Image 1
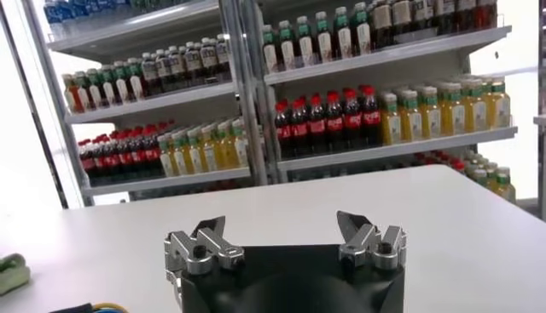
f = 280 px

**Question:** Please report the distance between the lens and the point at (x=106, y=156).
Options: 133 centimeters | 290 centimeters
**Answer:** 133 centimeters

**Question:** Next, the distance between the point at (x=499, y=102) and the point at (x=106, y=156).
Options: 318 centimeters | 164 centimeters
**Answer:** 164 centimeters

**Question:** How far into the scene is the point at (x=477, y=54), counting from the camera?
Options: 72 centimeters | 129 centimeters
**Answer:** 129 centimeters

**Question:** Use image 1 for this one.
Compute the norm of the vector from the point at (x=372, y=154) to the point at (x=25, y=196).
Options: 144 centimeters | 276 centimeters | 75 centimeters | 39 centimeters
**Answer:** 276 centimeters

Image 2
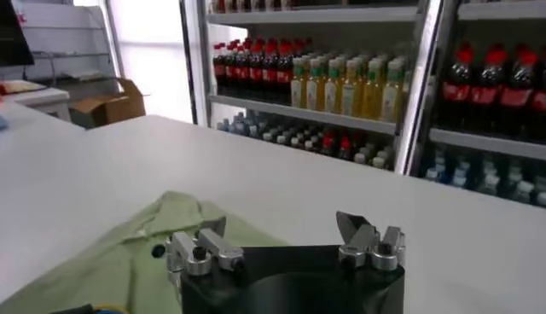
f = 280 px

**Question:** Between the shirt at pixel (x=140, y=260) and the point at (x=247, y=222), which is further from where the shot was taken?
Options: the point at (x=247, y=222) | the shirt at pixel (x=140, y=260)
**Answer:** the point at (x=247, y=222)

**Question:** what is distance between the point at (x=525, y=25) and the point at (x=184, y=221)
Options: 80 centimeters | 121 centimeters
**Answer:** 121 centimeters

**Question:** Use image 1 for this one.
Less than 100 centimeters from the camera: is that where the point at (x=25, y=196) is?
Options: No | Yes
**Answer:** No

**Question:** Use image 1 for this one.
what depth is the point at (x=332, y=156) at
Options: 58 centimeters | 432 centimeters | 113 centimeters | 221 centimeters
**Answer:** 113 centimeters

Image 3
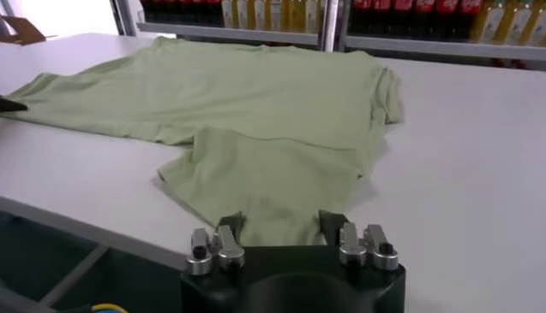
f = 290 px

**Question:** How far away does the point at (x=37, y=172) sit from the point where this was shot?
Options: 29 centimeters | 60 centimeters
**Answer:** 29 centimeters

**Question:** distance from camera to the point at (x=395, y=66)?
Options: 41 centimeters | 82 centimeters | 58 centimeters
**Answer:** 58 centimeters

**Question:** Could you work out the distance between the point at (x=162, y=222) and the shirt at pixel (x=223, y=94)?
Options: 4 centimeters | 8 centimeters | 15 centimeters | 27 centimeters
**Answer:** 27 centimeters

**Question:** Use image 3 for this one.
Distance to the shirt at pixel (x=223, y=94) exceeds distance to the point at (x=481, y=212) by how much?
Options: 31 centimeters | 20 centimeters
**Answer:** 20 centimeters

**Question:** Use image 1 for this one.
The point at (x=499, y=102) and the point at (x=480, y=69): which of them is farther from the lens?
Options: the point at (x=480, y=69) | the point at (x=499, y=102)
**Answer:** the point at (x=480, y=69)

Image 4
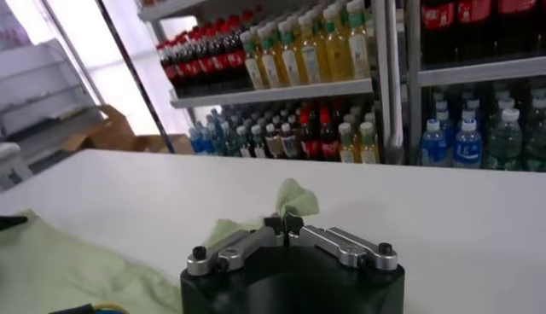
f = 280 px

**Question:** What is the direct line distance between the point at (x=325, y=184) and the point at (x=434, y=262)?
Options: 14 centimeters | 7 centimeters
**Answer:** 14 centimeters

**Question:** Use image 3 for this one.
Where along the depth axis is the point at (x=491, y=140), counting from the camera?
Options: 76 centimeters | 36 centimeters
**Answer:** 36 centimeters

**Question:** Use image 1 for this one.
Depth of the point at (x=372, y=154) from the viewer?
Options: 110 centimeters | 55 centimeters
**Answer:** 110 centimeters

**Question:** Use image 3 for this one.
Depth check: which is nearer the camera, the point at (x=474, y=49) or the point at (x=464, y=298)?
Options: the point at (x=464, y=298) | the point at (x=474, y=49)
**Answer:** the point at (x=464, y=298)

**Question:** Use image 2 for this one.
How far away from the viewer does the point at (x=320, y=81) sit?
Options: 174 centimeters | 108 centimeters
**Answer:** 108 centimeters

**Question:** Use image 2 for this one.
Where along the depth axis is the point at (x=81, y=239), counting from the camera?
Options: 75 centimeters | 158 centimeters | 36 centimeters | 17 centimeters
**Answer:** 36 centimeters

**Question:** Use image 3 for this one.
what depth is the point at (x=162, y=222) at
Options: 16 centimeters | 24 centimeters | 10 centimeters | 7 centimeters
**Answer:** 24 centimeters

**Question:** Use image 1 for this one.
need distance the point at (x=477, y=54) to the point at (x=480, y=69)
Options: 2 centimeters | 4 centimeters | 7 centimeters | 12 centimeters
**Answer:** 7 centimeters

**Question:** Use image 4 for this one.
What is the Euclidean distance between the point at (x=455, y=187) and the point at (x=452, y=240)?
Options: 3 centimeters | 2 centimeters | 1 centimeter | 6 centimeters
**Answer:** 6 centimeters

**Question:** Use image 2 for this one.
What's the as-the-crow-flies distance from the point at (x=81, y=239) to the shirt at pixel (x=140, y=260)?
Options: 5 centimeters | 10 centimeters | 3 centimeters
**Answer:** 10 centimeters

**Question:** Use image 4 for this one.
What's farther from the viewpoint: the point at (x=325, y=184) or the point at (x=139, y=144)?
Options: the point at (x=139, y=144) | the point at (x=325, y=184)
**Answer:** the point at (x=139, y=144)

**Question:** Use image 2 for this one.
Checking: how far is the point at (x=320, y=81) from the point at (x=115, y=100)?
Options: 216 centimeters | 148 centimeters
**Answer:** 216 centimeters

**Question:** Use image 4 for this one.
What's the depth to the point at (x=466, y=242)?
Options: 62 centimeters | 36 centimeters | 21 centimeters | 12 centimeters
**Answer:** 21 centimeters

